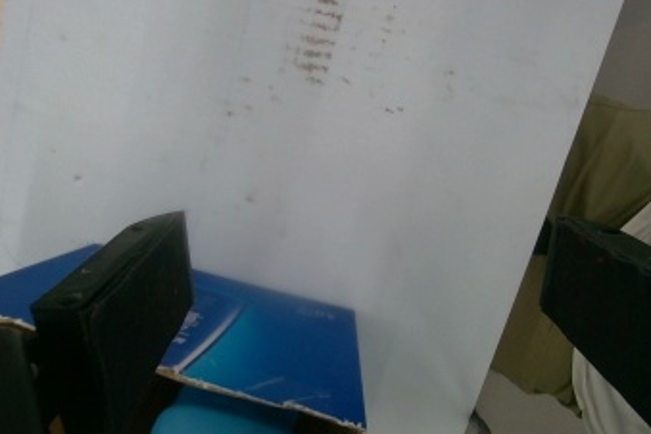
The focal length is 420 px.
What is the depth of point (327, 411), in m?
0.220
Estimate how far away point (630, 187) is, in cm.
46.7
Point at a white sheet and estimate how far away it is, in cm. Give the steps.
Pixel: (302, 166)
Edge pixels: (2, 27), (541, 217)
Apparent size = sqrt((541 - 2)^2 + (217 - 27)^2) = 572 px
Physical size ≈ 49.7 cm
Depth = focal length * physical size / apparent size = 420 * 49.7 / 572 = 36.5 cm
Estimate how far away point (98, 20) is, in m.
0.349
